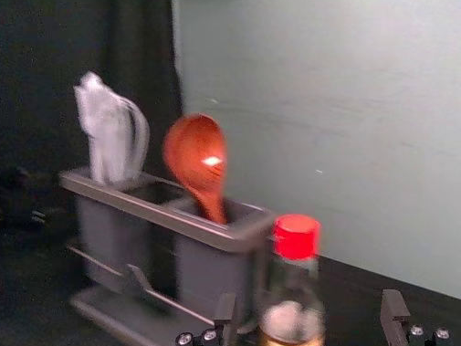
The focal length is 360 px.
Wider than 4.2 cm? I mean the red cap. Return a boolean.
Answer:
false
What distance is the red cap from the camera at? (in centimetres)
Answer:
25
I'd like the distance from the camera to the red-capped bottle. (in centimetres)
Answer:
26
